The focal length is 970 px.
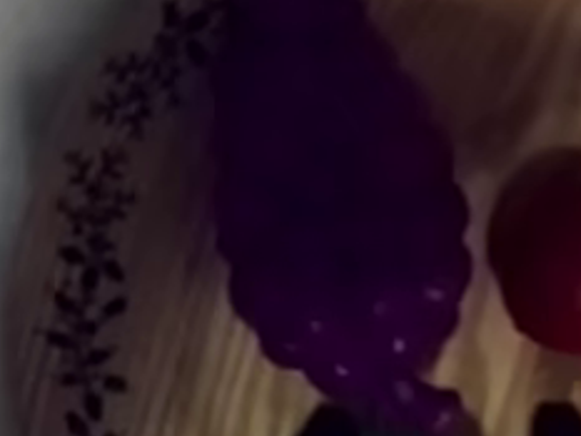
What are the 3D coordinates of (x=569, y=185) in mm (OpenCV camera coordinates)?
(77, -9, 260)

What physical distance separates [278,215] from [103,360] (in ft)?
0.272

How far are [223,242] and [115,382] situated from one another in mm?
67

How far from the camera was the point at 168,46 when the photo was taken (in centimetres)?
26.2

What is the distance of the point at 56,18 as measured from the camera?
26.8 centimetres

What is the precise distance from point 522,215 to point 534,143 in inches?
1.14

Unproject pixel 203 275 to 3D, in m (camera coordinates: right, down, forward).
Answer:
(-0.025, 0.016, 0.276)

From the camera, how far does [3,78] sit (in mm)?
270

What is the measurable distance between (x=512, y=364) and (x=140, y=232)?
118 mm

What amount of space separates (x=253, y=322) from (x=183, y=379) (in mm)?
54

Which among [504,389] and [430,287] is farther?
[504,389]

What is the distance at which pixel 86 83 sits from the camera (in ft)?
0.859

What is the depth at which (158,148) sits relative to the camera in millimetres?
268

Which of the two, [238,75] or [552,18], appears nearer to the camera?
[238,75]

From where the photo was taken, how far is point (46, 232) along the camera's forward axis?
0.880ft

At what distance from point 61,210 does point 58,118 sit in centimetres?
2.6

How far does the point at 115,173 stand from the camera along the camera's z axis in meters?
0.268

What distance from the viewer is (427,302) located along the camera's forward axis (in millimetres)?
227

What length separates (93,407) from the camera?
11.02 inches

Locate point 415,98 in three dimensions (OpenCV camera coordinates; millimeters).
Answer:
(31, -30, 237)
